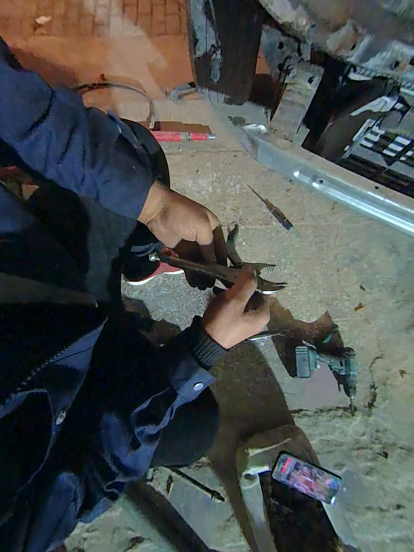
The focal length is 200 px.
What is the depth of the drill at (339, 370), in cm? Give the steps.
Opposite edges: (295, 371), (357, 371)
Real span across the line of sight ~ 21.3 cm
Apparent span = 357 - 295 = 62 px
Distance from the camera = focal length * real span / apparent span = 200 * 21.3 / 62 = 68.7 cm
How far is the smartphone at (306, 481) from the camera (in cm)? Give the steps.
Opposite edges: (274, 463), (338, 491)
Real span across the line of sight ~ 17.7 cm
Apparent span = sqrt((338 - 274)**2 + (491 - 463)**2) = 70 px
Distance from the camera = focal length * real span / apparent span = 200 * 17.7 / 70 = 50.6 cm
